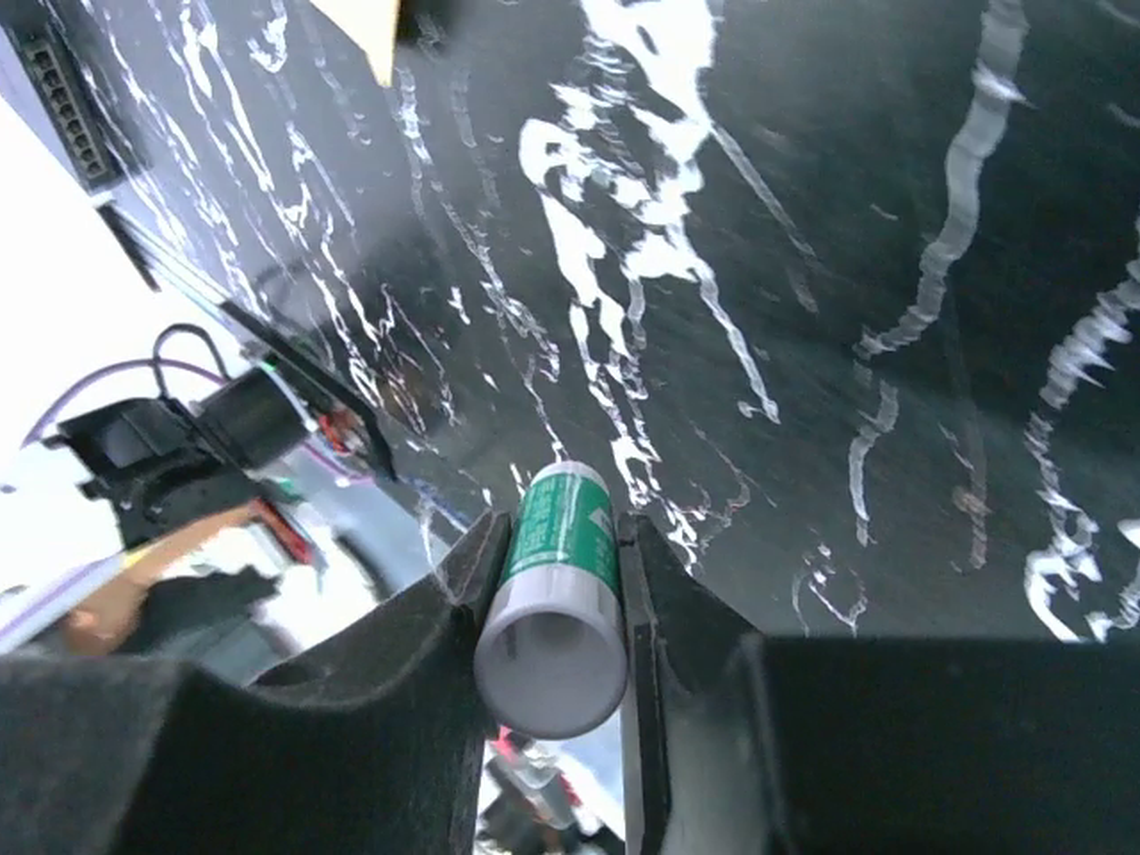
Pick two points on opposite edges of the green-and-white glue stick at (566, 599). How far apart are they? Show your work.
Physical size ≈ 1.8 cm
Opposite edges: (490, 607), (619, 595)
Size in the image = √((619 - 490)² + (607 - 595)²) = 130 px
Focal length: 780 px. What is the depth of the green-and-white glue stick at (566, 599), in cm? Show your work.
Distance from the camera = focal length × physical size / size in the image = 780 × 1.8 / 130 = 10.8 cm
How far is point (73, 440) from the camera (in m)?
0.447
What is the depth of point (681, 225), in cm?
16.9
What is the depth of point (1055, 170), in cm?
10.7
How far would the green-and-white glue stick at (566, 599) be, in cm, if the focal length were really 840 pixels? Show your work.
Distance from the camera = focal length × physical size / size in the image = 840 × 1.8 / 130 = 11.6 cm
